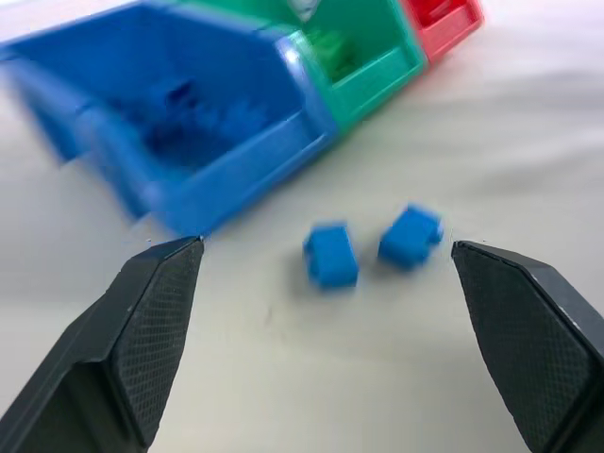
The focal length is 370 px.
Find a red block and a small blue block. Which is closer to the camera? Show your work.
Red block: pixel (444, 23), depth ≈ 30.9 cm
Small blue block: pixel (332, 264), depth ≈ 18.2 cm
Comparison: 18.2 < 30.9
Closer: small blue block
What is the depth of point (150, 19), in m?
0.253
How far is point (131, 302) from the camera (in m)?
0.065
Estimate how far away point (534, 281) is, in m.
0.071
